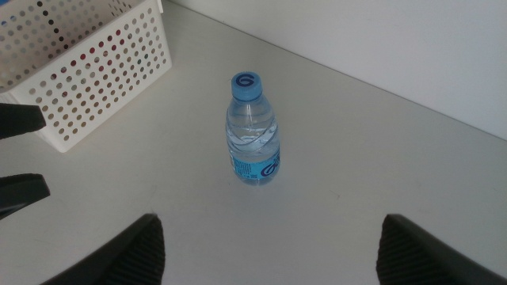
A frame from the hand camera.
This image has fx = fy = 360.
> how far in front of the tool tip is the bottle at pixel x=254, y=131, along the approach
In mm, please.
Around 286 mm
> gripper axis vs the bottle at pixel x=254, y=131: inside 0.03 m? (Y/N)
N
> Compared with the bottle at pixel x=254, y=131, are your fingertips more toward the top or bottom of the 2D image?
Bottom
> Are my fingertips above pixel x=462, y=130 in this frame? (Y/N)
N
